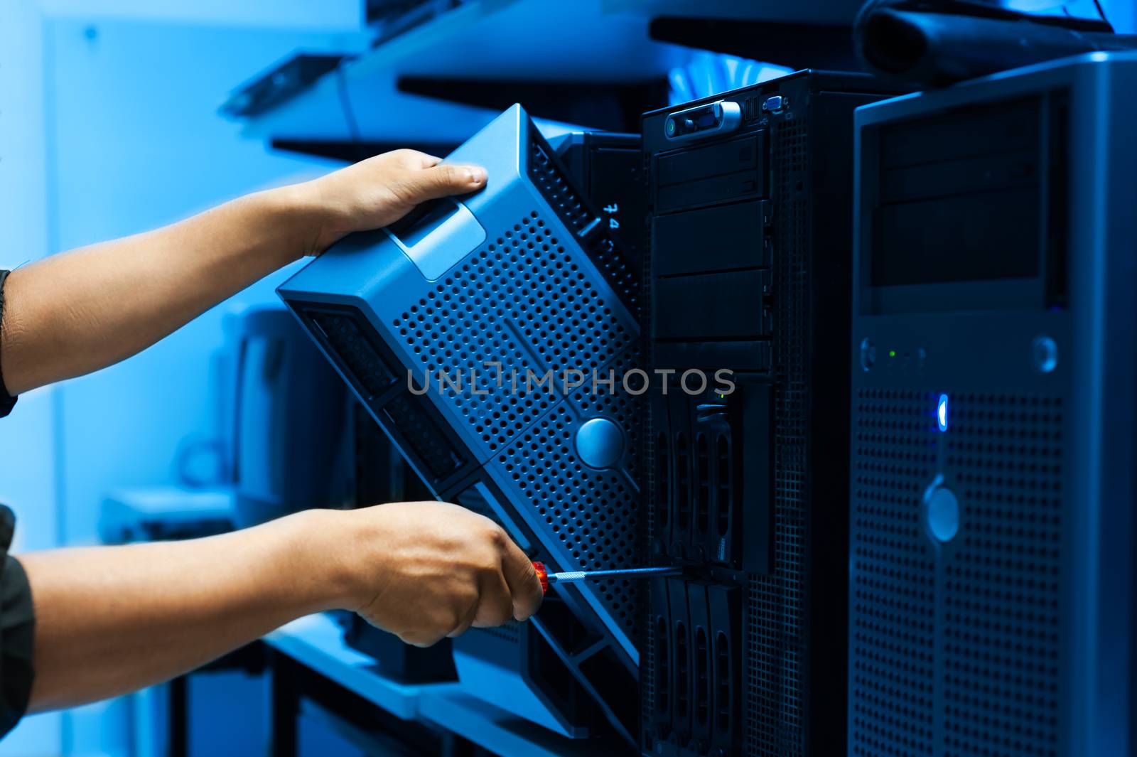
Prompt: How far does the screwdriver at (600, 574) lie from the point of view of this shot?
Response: 42 in

